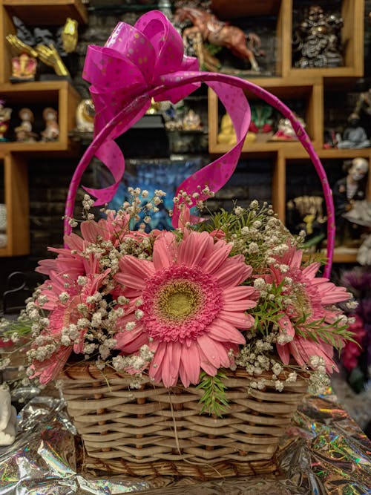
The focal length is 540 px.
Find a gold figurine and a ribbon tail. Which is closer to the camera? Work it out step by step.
Gold figurine: at (40, 53), depth ≈ 109.1 cm
Ribbon tail: at (230, 157), depth ≈ 46.5 cm
Compare the depths: 46.5 < 109.1
Closer: ribbon tail
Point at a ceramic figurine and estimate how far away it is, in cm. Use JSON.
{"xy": [220, 34], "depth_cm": 108.9}
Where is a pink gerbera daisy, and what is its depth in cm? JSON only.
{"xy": [186, 306], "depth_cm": 39.1}
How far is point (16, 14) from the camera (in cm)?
111.7
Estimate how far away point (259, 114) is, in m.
1.159
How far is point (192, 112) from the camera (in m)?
1.130
